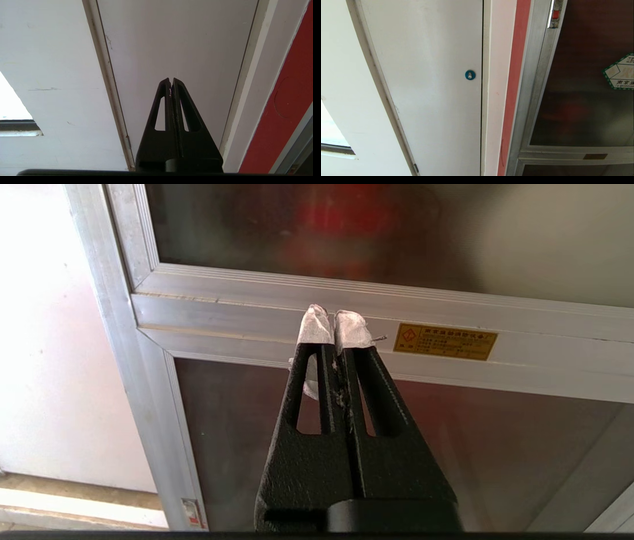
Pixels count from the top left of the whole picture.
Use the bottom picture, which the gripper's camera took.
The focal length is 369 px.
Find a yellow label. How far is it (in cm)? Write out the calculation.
Pixel: (445, 341)
Edge pixels: (396, 336), (492, 347)
Size in pixels = √((492 − 396)² + (347 − 336)²) = 97 px
Physical size ≈ 9.2 cm
Distance = focal length × physical size / size in pixels = 369 × 9.2 / 97 = 35.0 cm
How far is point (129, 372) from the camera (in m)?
0.42
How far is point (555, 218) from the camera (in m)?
0.30
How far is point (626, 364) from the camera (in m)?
0.34
